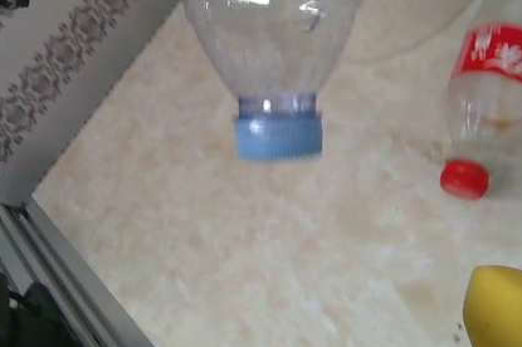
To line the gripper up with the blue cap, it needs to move 2.0cm to the right.
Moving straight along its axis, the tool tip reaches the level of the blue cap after 7.5cm.
